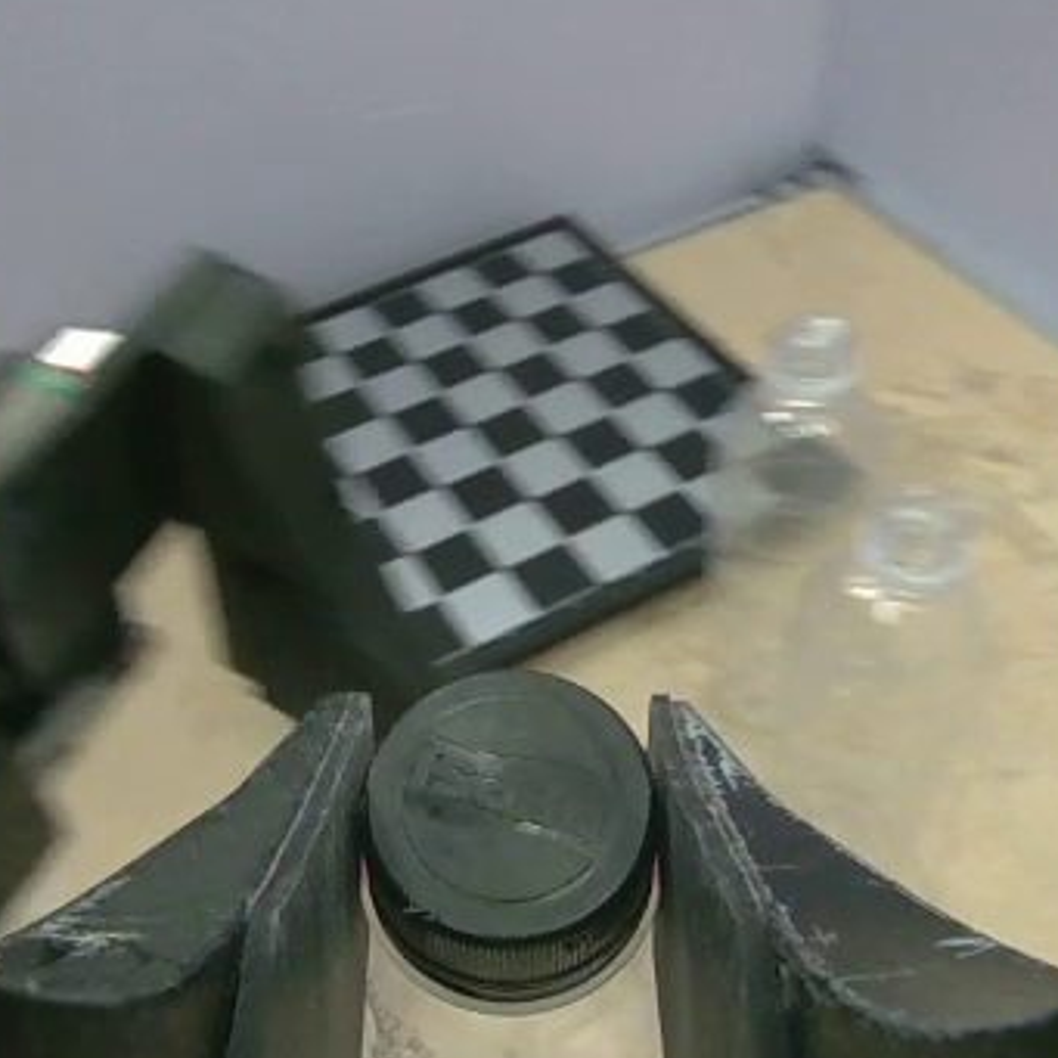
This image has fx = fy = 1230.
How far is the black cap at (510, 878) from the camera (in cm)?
12.1
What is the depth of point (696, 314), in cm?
77.9
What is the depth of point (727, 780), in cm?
11.3
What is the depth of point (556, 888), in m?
0.113
